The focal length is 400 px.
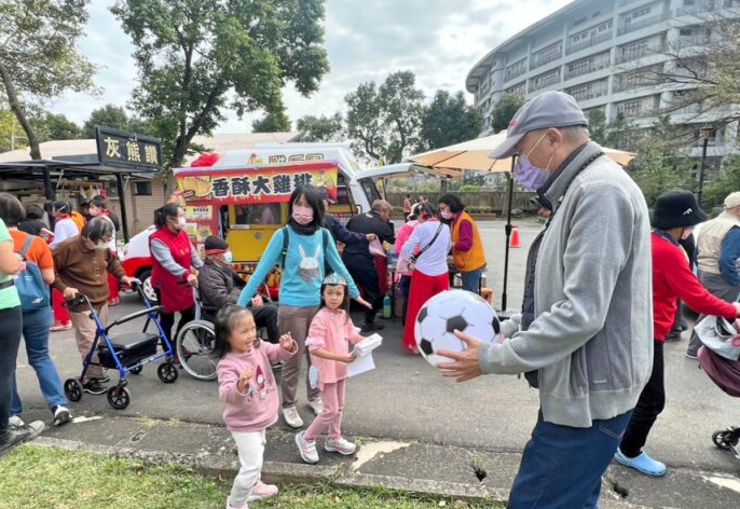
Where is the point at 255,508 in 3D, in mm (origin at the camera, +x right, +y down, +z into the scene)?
(-687, 1515, 2444)

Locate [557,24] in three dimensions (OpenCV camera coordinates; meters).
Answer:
(20.57, -25.36, 43.85)

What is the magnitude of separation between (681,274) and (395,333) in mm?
3897

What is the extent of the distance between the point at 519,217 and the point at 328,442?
2458 centimetres

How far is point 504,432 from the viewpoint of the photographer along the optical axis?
10.9 ft

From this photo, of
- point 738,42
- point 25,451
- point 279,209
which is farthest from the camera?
point 738,42

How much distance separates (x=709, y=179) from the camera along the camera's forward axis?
76.9 ft

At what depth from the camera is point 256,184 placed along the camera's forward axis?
6.25 m

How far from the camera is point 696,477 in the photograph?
2.81m

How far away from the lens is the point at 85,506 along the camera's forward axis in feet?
8.05

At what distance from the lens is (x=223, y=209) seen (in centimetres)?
660

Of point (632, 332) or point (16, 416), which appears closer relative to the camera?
point (632, 332)

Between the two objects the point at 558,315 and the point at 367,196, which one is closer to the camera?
the point at 558,315

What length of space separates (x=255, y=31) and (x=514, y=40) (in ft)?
142

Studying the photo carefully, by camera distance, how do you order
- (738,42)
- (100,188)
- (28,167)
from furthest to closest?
(100,188)
(738,42)
(28,167)

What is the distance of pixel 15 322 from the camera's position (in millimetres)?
2893

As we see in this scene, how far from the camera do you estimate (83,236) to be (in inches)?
154

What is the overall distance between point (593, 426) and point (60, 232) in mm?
7763

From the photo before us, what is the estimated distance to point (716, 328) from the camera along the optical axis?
9.19 feet

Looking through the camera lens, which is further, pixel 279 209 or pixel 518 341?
pixel 279 209

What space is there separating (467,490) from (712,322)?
6.83 feet

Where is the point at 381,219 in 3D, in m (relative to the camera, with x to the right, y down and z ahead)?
(0.17, -0.53, 5.97)

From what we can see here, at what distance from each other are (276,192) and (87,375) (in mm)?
3412
